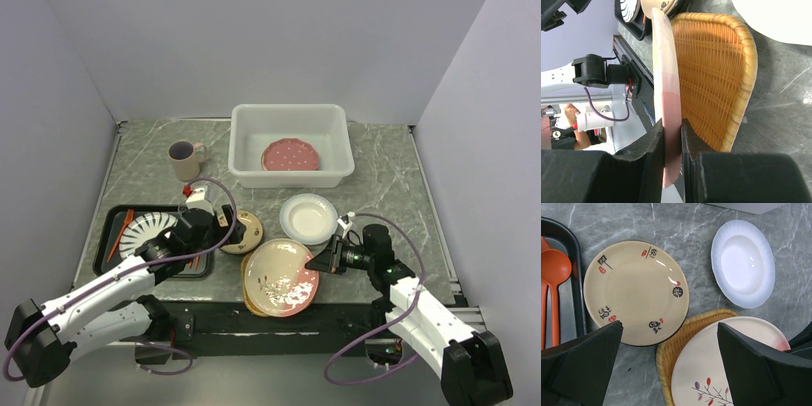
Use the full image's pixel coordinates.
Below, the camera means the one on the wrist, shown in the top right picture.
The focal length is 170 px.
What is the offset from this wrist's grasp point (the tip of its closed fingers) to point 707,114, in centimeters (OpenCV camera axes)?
(4.3, 0.1, 7.6)

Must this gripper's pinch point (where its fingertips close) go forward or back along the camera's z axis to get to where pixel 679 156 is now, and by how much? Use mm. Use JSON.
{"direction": "back", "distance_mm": 26}

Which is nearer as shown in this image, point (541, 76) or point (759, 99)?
point (759, 99)

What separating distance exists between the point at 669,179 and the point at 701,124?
120 millimetres

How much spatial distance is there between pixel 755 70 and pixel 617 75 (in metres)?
0.436

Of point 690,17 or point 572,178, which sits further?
point 690,17

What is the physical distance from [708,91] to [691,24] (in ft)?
0.306

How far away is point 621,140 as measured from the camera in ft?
2.381

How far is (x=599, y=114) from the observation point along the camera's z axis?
47.0 cm

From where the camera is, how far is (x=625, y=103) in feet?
2.082

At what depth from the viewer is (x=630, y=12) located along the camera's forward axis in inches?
18.85

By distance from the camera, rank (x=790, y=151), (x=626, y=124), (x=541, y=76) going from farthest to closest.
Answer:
1. (x=626, y=124)
2. (x=541, y=76)
3. (x=790, y=151)

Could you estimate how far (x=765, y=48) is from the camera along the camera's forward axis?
6.24 inches

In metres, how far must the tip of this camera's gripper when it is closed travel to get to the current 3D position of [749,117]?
0.086

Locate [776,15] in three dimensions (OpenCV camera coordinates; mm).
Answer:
(68, -60, 115)

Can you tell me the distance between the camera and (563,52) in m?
0.673

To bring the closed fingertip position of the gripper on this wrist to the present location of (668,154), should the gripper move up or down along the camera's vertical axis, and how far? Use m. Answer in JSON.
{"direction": "down", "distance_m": 0.020}

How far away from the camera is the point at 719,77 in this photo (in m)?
0.199

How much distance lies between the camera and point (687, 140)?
3.64 inches

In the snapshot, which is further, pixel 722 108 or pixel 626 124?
pixel 626 124

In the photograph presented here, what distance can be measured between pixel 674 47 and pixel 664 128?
61 millimetres

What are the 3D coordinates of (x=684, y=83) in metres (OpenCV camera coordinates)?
(0.008, -0.029, 0.270)

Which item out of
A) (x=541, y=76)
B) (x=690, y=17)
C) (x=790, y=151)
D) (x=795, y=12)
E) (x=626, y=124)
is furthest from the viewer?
(x=626, y=124)

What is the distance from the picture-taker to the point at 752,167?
0.032 m

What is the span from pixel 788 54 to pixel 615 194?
162mm

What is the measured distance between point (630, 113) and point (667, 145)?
49.0 centimetres

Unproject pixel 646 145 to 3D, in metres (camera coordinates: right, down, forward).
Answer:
(-0.017, 0.023, 0.085)
